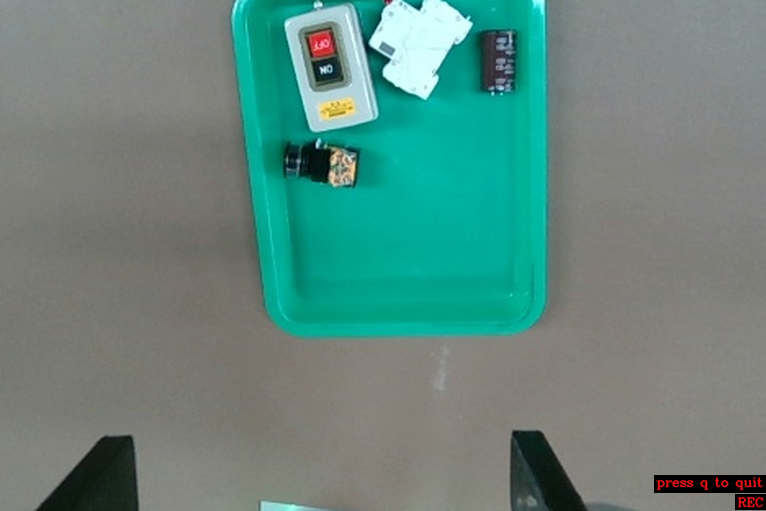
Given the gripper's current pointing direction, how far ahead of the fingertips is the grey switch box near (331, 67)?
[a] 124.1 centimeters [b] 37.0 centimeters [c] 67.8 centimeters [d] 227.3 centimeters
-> [b] 37.0 centimeters
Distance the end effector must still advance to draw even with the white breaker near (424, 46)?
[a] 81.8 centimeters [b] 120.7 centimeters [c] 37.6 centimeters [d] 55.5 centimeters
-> [c] 37.6 centimeters
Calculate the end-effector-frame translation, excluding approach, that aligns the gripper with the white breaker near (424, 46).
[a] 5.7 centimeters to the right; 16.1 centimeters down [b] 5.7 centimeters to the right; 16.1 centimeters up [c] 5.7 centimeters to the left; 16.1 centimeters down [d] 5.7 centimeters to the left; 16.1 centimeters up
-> [b] 5.7 centimeters to the right; 16.1 centimeters up
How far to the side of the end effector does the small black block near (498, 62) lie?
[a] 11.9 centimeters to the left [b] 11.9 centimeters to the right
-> [b] 11.9 centimeters to the right
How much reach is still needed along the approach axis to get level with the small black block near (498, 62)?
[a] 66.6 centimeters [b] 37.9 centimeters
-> [b] 37.9 centimeters
